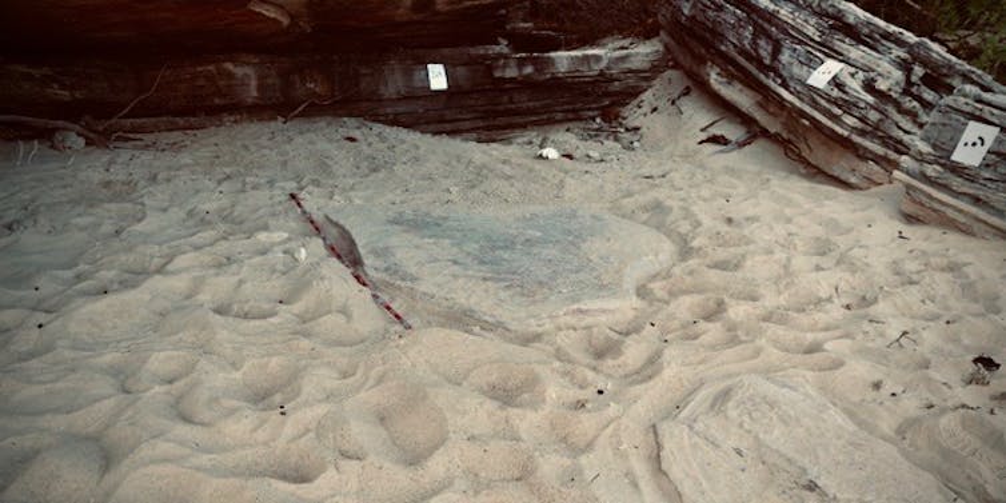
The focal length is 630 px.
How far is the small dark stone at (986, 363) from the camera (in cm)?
250.8
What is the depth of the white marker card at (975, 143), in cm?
366.8
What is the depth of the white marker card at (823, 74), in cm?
457.4
